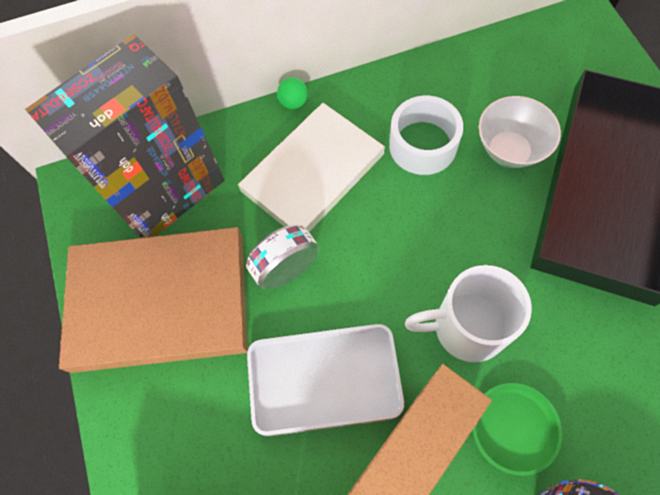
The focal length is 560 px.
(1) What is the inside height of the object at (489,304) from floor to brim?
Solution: 91mm
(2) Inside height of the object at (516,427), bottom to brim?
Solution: 13mm
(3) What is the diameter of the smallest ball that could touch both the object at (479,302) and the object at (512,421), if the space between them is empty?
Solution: 32mm
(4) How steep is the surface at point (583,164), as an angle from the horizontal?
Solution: 0 deg
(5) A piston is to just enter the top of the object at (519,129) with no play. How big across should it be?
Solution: 98mm
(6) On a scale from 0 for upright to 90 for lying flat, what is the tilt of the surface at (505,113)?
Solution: 26 deg
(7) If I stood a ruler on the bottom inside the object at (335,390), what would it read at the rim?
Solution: 18mm
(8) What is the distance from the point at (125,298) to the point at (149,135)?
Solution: 205mm
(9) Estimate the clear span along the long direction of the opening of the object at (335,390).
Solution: 163mm
